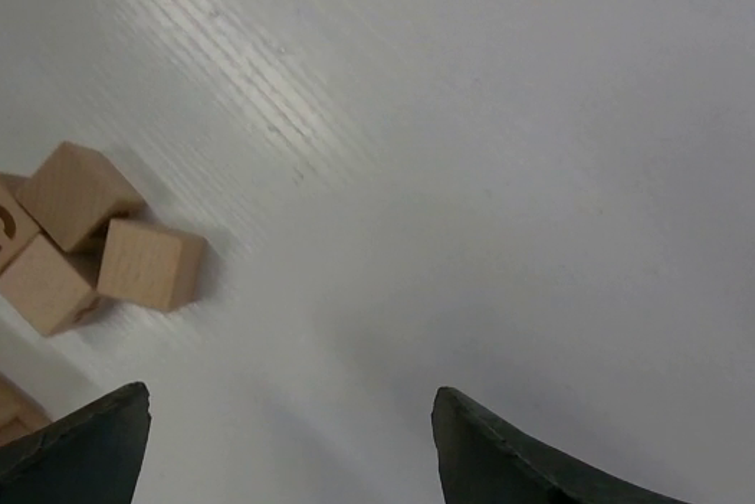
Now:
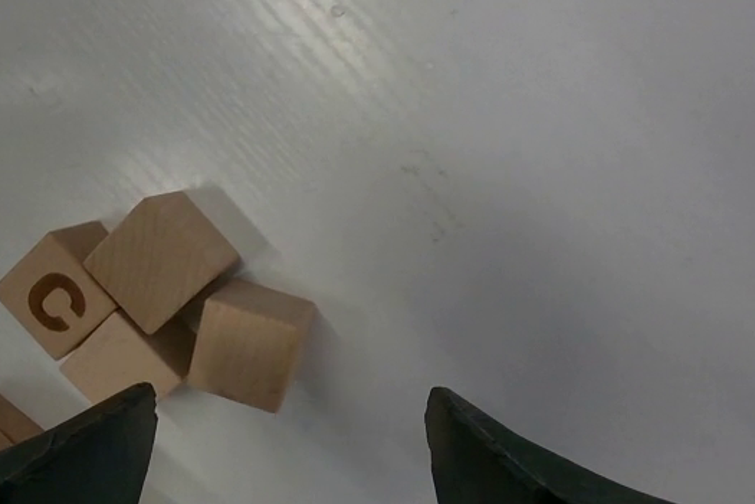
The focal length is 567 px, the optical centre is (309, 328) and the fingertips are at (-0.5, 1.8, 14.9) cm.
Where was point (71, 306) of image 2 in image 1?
[4, 230]
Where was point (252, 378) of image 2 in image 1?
[148, 282]
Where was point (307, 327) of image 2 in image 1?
[198, 253]
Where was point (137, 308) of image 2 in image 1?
[57, 231]
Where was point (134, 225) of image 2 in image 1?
[55, 163]
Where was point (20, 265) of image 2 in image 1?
out of view
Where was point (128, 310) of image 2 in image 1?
[50, 232]
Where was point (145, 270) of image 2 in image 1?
[63, 198]
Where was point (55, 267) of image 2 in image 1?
out of view
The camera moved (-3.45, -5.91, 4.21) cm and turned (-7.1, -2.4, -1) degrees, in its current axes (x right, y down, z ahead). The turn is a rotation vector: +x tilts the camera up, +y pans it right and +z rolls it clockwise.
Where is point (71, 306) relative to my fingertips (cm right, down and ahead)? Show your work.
Same point in image 1: (4, 230)
Lens distortion: small
Corrected for the turn = (4, 230) rotated by (7.1, 2.4, 1) degrees = (28, 153)
Shift in y = 153 - 306 = -153 px
Pixels from centre = 153 - 328 = -175 px
Depth = (focal length * move down - pixels from centre * move ahead) / shift = (567 * (-5.91) - (-175) * 4.21) / (-153) = (-3350.97 - (-736.75)) / (-153) = -2614.22 / (-153) = 17.1 cm
Right of the camera = (x - centre x) * depth / focal length = (71 - 309) * 17.1 / 567 = -7.2 cm
Down from the camera = (y - centre y) * depth / focal length = (306 - 328) * 17.1 / 567 = -0.7 cm
From the fingertips = (right, down, depth) - fingertips = (-7.2, -0.7, 17.1) - (-0.5, 1.8, 14.9) = (-6.7, -2.5, 2.2) cm
Between the fingers? no
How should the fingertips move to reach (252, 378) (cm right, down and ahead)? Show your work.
Same point in image 1: (148, 282)
Lens distortion: small
Corrected for the turn = (148, 282) rotated by (7.1, 2.4, 1) degrees = (172, 208)
Shift in y = 208 - 378 = -170 px
Pixels from centre = 208 - 328 = -120 px
Depth = (focal length * move down - pixels from centre * move ahead) / shift = (567 * (-5.91) - (-120) * 4.21) / (-170) = (-3350.97 - (-505.2)) / (-170) = -2845.77 / (-170) = 16.7 cm
Right of the camera = (x - centre x) * depth / focal length = (252 - 309) * 16.7 / 567 = -1.7 cm
Down from the camera = (y - centre y) * depth / focal length = (378 - 328) * 16.7 / 567 = 1.5 cm
From the fingertips = (right, down, depth) - fingertips = (-1.7, 1.5, 16.7) - (-0.5, 1.8, 14.9) = (-1.2, -0.3, 1.8) cm
Between the fingers? maybe
